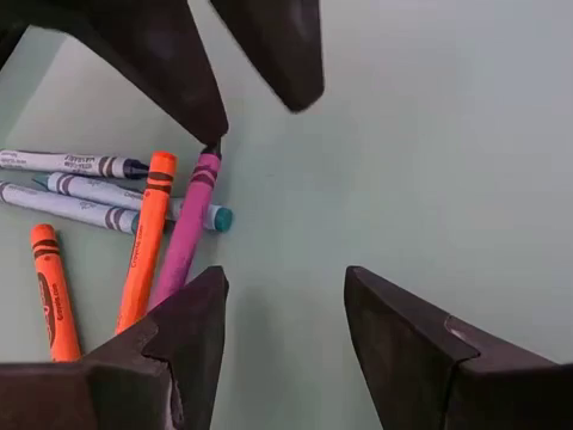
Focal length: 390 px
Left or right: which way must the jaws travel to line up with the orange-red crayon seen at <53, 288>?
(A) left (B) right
(A) left
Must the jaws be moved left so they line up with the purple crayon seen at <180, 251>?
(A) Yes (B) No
(A) Yes
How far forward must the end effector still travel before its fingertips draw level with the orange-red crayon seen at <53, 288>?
2.5 cm
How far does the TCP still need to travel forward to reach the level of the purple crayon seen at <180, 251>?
1.8 cm
